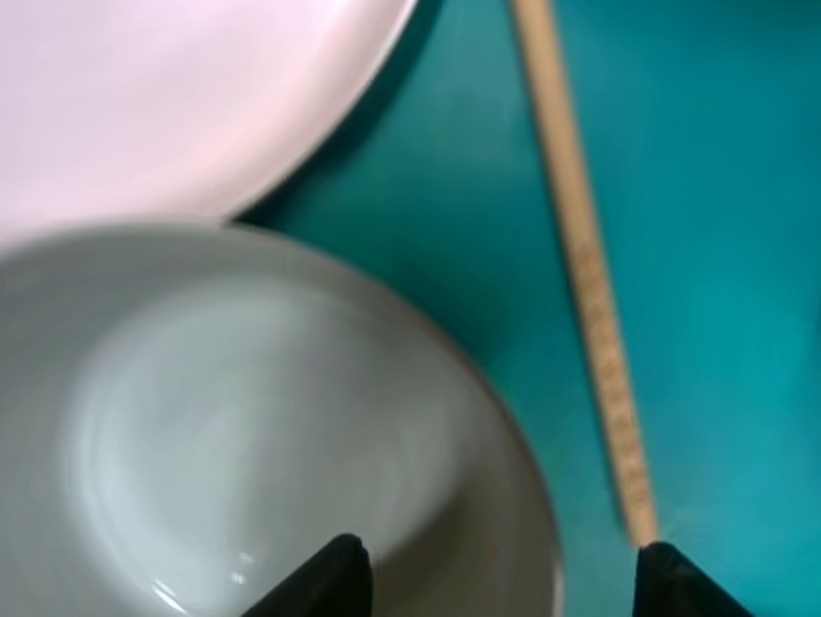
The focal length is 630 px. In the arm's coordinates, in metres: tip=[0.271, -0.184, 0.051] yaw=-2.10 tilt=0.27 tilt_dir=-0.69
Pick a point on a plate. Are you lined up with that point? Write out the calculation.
Plate: pixel (104, 106)
Going straight down, the gripper lands at: (492, 463)
Gap right in the image ≈ -0.079 m
Gap up in the image ≈ 0.074 m
Image right, in the arm's axes = (cos(yaw), sin(yaw)) = (cos(-2.10), sin(-2.10)) = (-0.505, -0.863)
Image up, in the arm's axes = (-sin(yaw), cos(yaw)) = (0.863, -0.505)
Move = gap right × image right + gap up × image up = -0.079 × (-0.505, -0.863) + 0.074 × (0.863, -0.505) = (0.104, 0.031) m
Target = tip + move = (0.271, -0.184) + (0.104, 0.031) = (0.375, -0.153) m
Distance to move = √(0.104² + 0.031²) = 0.109 m
Lined up (within 0.02 m)? 0.109 ≥ 0.02, so no
